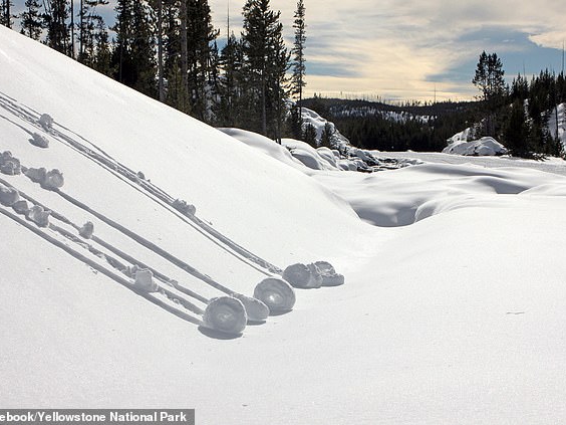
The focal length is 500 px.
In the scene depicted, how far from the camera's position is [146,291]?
3.48m

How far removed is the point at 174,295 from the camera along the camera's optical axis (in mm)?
3642

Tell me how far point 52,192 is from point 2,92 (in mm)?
1953

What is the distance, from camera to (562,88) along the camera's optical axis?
7716 cm

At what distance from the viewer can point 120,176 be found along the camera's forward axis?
505 cm

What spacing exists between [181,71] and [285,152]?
7.55 metres

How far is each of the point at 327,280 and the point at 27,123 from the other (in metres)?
3.36

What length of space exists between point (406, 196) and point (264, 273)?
7861 mm

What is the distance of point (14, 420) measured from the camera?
200cm

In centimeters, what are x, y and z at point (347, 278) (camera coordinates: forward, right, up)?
(545, 70, -72)

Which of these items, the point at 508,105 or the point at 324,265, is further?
the point at 508,105

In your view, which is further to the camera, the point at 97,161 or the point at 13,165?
the point at 97,161

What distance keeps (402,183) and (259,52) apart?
20612 mm

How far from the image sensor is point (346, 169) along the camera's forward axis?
25.1 m

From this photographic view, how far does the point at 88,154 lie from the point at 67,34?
31.1m

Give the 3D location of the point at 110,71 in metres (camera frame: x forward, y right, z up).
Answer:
(25.60, -8.83, 7.20)

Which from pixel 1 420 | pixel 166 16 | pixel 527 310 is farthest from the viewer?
pixel 166 16

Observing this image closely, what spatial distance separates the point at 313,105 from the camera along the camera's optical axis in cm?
7661

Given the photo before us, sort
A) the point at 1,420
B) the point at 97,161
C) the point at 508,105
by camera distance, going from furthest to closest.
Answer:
the point at 508,105 > the point at 97,161 > the point at 1,420

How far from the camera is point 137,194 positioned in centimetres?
489

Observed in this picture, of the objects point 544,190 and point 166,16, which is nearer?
point 544,190

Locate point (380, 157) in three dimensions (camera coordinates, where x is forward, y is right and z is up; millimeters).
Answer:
(40128, 7830, 4413)

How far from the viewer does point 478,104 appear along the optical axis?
2683 inches
